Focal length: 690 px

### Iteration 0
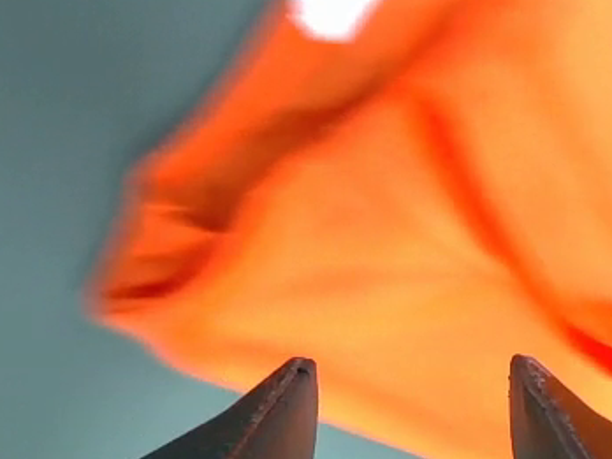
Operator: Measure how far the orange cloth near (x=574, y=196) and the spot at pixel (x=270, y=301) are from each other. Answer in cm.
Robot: 12 cm.
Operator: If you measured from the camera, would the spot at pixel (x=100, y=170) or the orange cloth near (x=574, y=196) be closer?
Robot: The spot at pixel (x=100, y=170).
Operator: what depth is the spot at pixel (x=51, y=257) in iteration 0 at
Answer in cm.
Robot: 22 cm.

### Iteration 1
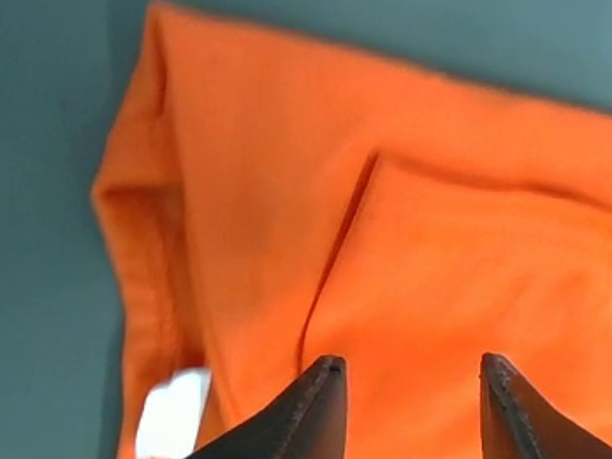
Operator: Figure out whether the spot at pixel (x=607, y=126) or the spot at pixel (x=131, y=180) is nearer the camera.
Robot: The spot at pixel (x=131, y=180).
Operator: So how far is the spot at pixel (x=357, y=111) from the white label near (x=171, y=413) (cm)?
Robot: 9 cm.
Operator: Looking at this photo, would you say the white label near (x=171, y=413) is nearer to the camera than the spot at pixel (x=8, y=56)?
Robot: No.

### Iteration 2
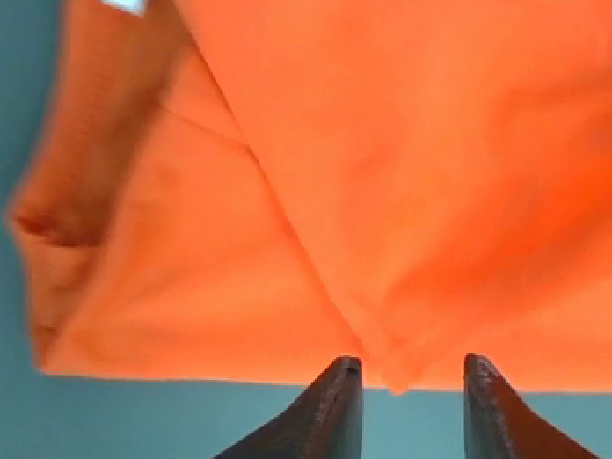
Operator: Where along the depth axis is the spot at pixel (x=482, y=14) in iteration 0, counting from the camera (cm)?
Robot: 23 cm.
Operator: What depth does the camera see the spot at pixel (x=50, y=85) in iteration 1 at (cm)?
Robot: 16 cm.

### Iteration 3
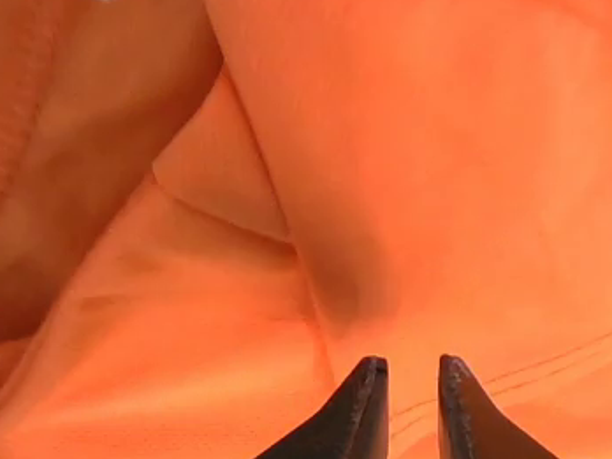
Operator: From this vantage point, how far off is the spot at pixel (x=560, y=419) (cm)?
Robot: 22 cm.
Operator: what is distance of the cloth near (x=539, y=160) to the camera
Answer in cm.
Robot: 15 cm.
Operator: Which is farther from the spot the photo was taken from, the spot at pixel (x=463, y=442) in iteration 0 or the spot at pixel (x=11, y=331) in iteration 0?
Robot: The spot at pixel (x=463, y=442) in iteration 0.
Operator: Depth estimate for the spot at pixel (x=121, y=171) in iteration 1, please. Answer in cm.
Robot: 16 cm.
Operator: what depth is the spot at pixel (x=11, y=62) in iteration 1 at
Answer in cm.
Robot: 15 cm.
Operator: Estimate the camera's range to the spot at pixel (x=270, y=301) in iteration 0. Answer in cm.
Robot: 23 cm.
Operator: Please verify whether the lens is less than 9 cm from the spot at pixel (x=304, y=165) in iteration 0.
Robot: No.
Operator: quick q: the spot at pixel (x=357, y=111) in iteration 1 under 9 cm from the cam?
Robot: No.
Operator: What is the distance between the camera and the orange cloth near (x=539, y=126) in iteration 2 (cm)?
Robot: 23 cm.
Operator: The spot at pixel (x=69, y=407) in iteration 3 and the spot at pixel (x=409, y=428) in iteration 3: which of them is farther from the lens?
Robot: The spot at pixel (x=409, y=428) in iteration 3.
